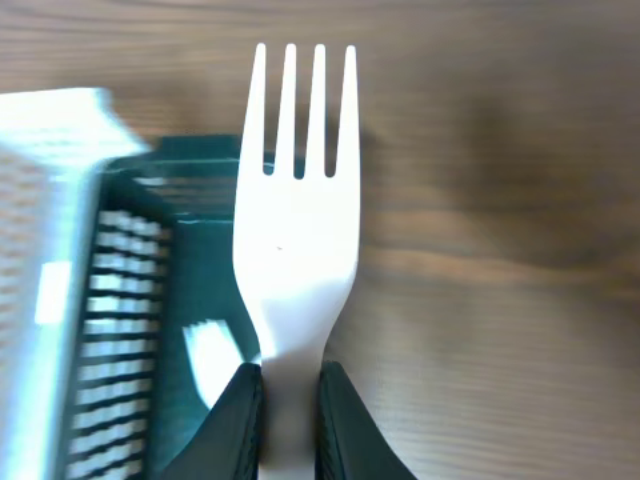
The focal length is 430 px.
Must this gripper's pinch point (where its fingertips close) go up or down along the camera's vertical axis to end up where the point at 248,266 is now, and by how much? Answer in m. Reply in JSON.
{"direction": "up", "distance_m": 0.029}

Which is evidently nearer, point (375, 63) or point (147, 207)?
point (147, 207)

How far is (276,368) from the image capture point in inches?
3.41

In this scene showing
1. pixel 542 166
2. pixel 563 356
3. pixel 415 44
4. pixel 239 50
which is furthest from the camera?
pixel 239 50

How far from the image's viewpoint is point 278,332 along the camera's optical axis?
3.46 inches

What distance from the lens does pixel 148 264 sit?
0.269 m

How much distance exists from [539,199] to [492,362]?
0.102 metres

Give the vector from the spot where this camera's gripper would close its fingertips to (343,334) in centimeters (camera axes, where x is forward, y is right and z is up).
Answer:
(18.0, 2.2, -2.5)

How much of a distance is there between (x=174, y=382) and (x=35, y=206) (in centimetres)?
17.9

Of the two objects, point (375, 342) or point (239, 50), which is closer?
point (375, 342)

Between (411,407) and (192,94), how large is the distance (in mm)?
270

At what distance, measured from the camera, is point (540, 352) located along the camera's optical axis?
0.256m

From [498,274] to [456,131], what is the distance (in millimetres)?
95

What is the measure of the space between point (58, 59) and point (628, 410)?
480 mm

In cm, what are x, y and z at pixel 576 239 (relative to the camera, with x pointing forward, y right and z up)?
(26.4, 15.0, 0.0)

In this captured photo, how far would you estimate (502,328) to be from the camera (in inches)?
10.29

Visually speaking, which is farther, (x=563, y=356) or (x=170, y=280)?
(x=170, y=280)

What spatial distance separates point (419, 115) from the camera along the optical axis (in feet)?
0.966

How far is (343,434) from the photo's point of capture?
0.206ft

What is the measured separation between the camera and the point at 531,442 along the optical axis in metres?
0.248

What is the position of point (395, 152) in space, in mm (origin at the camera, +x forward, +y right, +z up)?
(292, 49, 58)

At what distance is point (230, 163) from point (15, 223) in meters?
0.210

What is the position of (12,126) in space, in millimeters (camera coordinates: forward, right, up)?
(254, -192, 71)

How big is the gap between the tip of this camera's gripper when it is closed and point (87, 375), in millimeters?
180

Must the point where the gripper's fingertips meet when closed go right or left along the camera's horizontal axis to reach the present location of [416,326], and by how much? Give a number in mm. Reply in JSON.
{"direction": "right", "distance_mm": 66}

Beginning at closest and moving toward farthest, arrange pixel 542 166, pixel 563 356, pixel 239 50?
pixel 563 356 → pixel 542 166 → pixel 239 50

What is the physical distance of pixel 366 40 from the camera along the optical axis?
12.25 inches
